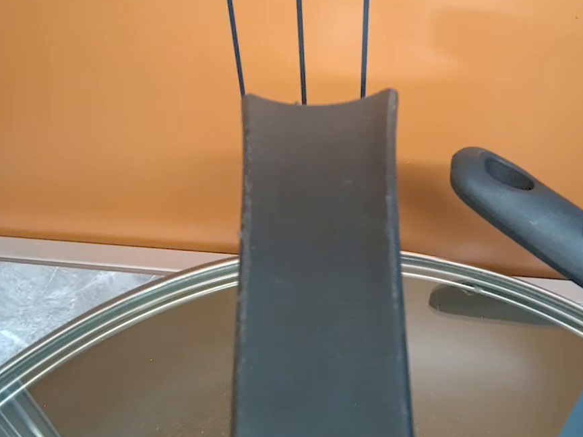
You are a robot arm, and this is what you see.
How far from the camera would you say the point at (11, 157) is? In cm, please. 34.9 centimetres
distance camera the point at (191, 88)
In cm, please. 28.8 centimetres
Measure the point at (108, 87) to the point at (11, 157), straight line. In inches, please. 4.3 inches
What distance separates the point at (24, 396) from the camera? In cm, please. 17.2 centimetres
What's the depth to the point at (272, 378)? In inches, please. 3.1 inches
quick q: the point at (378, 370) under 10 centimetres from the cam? yes
